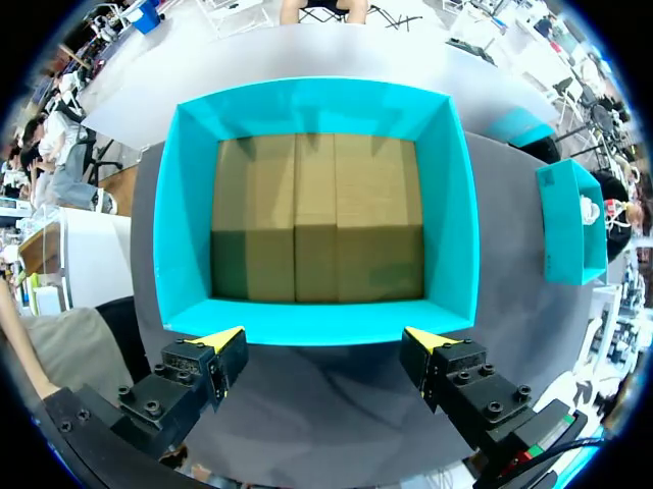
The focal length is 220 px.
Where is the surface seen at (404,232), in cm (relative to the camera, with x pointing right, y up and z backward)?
(12.8, 2.7, -33.1)

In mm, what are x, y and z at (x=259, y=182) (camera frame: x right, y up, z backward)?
(-106, 108, -328)

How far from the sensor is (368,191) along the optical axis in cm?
33.0

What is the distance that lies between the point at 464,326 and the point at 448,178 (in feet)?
0.618

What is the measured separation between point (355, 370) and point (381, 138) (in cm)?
41.0

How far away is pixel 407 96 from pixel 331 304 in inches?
12.65

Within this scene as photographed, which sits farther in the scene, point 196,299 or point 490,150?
point 490,150

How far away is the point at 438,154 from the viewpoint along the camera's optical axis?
25.8 centimetres

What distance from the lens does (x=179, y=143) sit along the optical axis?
0.712 ft

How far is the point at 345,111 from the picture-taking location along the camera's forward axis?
10.50 inches

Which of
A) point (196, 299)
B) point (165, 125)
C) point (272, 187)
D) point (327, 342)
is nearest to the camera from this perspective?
point (327, 342)

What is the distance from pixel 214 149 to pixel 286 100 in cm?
16.5

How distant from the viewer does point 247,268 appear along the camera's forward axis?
0.328 metres

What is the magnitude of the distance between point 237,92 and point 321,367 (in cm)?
44.3

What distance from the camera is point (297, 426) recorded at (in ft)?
1.111

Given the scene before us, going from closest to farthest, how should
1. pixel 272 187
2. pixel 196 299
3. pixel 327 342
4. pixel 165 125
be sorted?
pixel 327 342, pixel 196 299, pixel 272 187, pixel 165 125

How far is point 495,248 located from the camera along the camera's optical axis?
341mm

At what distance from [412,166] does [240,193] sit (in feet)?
0.965

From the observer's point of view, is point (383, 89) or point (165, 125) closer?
point (383, 89)

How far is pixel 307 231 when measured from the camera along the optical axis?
0.330 metres

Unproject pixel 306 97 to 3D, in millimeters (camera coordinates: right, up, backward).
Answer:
(-24, 202, -234)

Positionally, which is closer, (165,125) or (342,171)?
(342,171)

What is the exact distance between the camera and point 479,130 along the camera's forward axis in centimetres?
94.5
